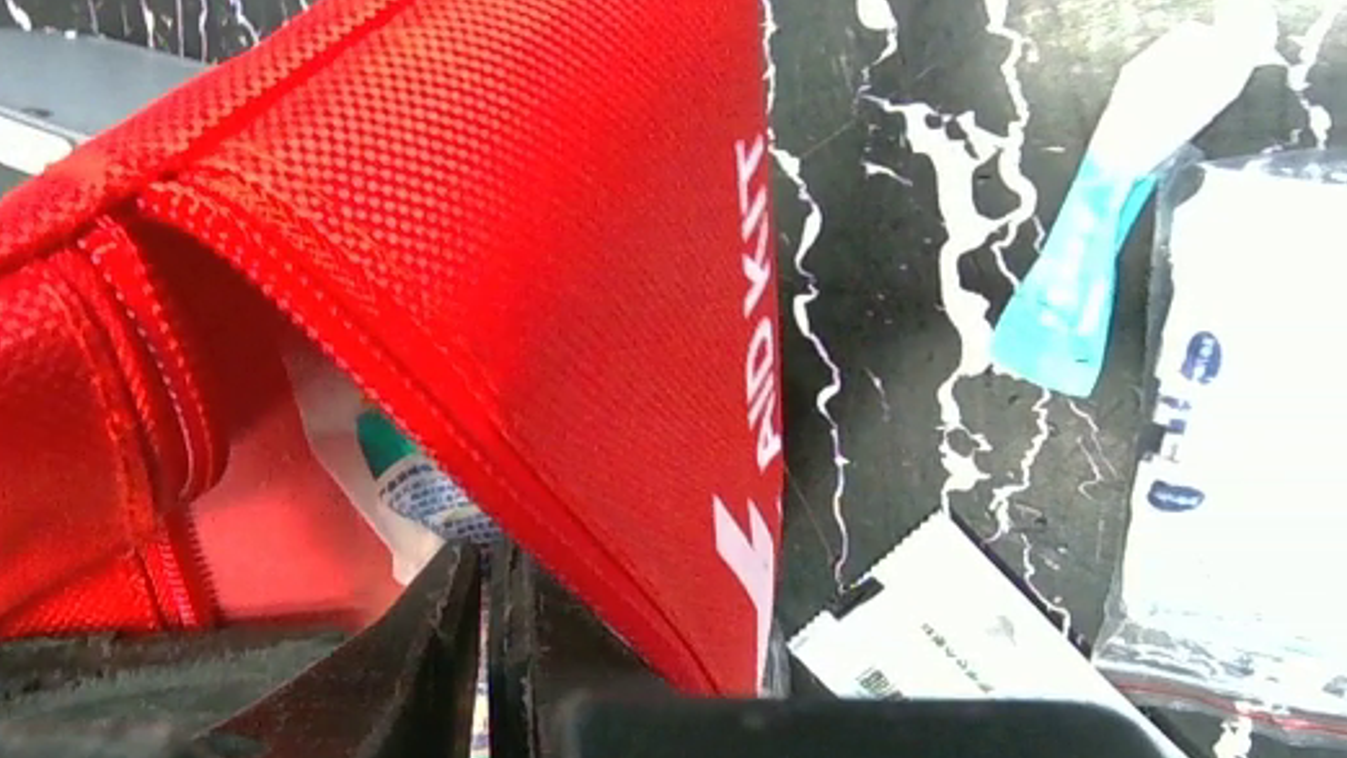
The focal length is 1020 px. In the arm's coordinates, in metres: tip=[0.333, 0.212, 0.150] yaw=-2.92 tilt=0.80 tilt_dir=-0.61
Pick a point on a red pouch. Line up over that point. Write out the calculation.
Red pouch: at (484, 177)
Where the gripper would land: (800, 366)
Error right in the picture ≈ 0.022 m (as if seen from straight overhead; perspective puts the point's pixel left of the landing spot)
Error up in the picture ≈ 0.056 m
Picture right, in the arm's axes = (cos(yaw), sin(yaw)) = (cos(-2.92), sin(-2.92)) = (-0.976, -0.220)
Picture up, in the arm's axes = (-sin(yaw), cos(yaw)) = (0.220, -0.976)
Move = error right * picture right + error up * picture up = 0.022 * (-0.976, -0.220) + 0.056 * (0.220, -0.976) = (-0.009, -0.059) m
Goal = tip + move = (0.333, 0.212) + (-0.009, -0.059) = (0.324, 0.153) m
Distance to move = sqrt((-0.009)^2 + (-0.059)^2) = 0.060 m
Lined up to begin with (within 0.02 m)? 0.060 >= 0.02, so no
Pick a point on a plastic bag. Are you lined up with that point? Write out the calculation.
Plastic bag: at (1231, 617)
Where the gripper would land: (800, 366)
Error right in the picture ≈ 0.101 m
Error up in the picture ≈ -0.040 m
Picture right, in the arm's axes = (cos(yaw), sin(yaw)) = (cos(-2.92), sin(-2.92)) = (-0.976, -0.220)
Picture up, in the arm's axes = (-sin(yaw), cos(yaw)) = (0.220, -0.976)
Move = error right * picture right + error up * picture up = 0.101 * (-0.976, -0.220) + (-0.040) * (0.220, -0.976) = (-0.107, 0.017) m
Goal = tip + move = (0.333, 0.212) + (-0.107, 0.017) = (0.226, 0.229) m
Distance to move = sqrt((-0.107)^2 + 0.017^2) = 0.108 m
Lined up (within 0.02 m)? 0.108 >= 0.02, so no
